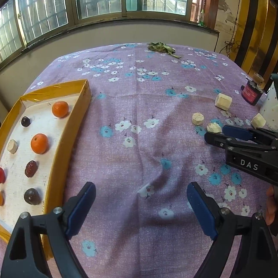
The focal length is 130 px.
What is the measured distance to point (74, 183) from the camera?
0.16 m

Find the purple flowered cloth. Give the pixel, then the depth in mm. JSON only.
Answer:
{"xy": [142, 149], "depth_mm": 187}

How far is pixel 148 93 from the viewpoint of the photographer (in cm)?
26.2

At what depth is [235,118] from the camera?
9.08 inches

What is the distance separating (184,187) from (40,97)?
37.2 centimetres

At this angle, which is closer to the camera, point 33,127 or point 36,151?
point 36,151

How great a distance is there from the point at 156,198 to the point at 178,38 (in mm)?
1341

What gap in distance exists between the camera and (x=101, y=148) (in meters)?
0.19

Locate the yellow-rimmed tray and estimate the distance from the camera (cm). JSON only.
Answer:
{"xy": [74, 128], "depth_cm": 18.9}

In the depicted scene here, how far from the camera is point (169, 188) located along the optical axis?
15.6cm

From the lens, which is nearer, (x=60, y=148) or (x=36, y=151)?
(x=60, y=148)

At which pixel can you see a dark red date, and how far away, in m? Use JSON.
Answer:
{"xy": [30, 169], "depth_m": 0.157}

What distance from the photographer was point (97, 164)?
17.7 cm

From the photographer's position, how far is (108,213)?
0.14m

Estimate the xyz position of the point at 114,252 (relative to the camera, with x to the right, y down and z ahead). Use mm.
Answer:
(-30, 132, 110)

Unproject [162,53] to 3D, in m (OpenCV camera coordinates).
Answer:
(0.088, -0.337, 0.427)

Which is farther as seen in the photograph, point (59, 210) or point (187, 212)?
point (187, 212)

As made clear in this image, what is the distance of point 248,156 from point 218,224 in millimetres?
78

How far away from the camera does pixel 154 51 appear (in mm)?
434

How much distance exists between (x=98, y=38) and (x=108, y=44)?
114mm
